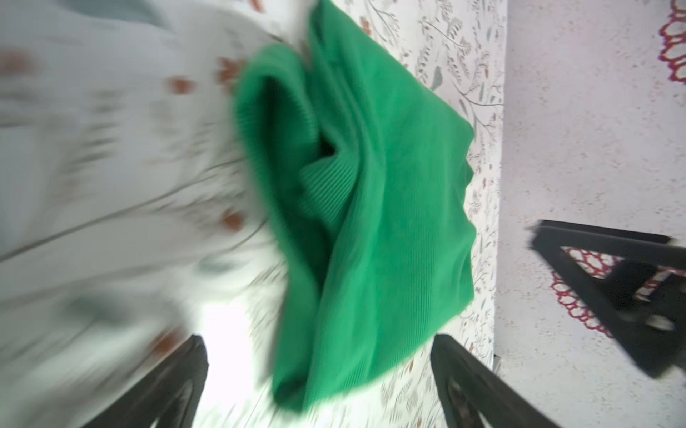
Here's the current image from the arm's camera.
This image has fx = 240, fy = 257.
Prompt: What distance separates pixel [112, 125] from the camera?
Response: 8.1 centimetres

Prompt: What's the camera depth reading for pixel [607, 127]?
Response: 38.6 centimetres

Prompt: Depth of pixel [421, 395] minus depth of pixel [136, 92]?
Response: 17.8 centimetres

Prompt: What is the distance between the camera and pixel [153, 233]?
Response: 9.0 centimetres

